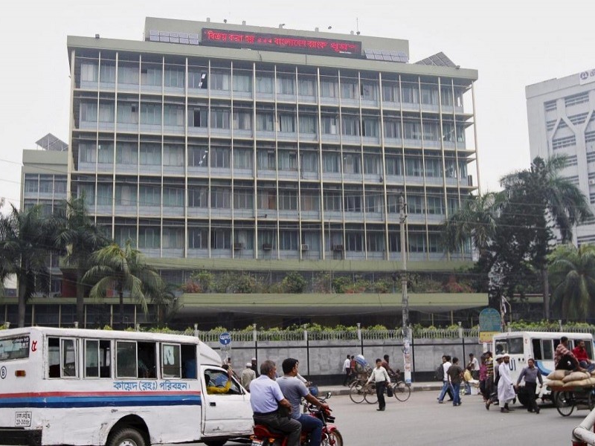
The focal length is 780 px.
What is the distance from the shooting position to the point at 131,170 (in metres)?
57.7

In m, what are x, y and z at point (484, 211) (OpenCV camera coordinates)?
(12.96, -0.80, 53.98)

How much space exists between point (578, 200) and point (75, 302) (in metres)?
35.8

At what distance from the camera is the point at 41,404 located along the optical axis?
36.1 ft

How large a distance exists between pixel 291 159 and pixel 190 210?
9111 mm

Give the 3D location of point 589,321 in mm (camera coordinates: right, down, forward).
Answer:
(24206, 8172, 64696)

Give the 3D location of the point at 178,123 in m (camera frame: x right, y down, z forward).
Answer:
(-9.11, -7.58, 59.19)

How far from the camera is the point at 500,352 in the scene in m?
24.8

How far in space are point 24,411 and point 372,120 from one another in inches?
2156

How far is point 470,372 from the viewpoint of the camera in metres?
30.9

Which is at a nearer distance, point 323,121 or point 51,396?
point 51,396

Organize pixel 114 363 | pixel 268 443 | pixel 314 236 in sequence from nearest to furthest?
pixel 268 443 < pixel 114 363 < pixel 314 236

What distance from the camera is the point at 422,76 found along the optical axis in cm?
6486

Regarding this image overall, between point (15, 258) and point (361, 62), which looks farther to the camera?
point (361, 62)

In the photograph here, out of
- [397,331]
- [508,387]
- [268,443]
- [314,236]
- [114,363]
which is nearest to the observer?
[268,443]

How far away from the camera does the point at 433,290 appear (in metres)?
54.7

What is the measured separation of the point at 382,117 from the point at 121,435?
5379cm

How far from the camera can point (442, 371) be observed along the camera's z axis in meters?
31.8

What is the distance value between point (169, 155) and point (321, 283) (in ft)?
50.7

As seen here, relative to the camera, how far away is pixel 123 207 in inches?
2255

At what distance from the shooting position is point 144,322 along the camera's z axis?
53.7 metres

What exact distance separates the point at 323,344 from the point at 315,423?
26323 millimetres

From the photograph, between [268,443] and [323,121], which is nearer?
[268,443]
